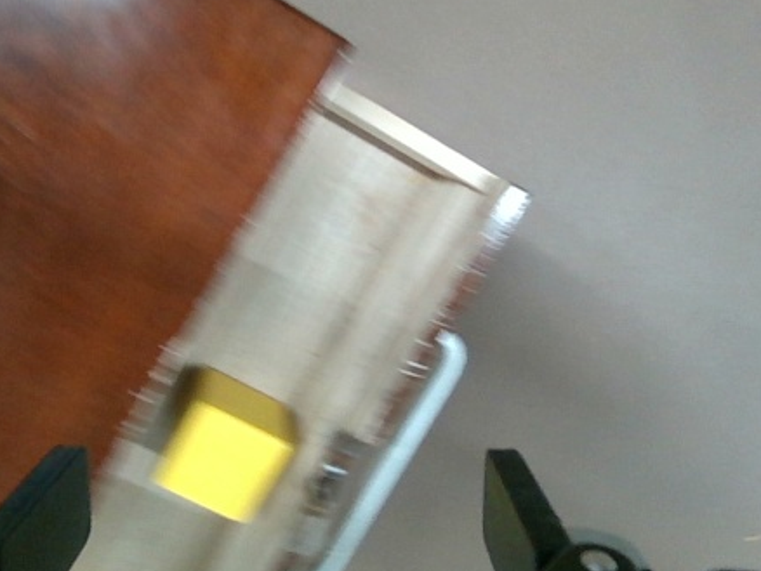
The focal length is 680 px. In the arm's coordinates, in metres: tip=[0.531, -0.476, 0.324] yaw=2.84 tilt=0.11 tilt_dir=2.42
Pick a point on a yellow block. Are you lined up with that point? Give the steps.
Yellow block: pixel (228, 452)
Spot straight below the gripper: (268, 256)
Offset right in the image ≈ -0.024 m
Offset up in the image ≈ -0.068 m
Image right, in the arm's axes = (cos(yaw), sin(yaw)) = (cos(2.84), sin(2.84)) = (-0.955, 0.297)
Image up, in the arm's axes = (-sin(yaw), cos(yaw)) = (-0.297, -0.955)
Move = offset right × image right + offset up × image up = -0.024 × (-0.955, 0.297) + (-0.068) × (-0.297, -0.955) = (0.043, 0.058) m
Target = tip + move = (0.531, -0.476) + (0.043, 0.058) = (0.574, -0.418) m
Length of the move = √(0.043² + 0.058²) = 0.072 m
Lined up (within 0.02 m)? 0.072 ≥ 0.02, so no
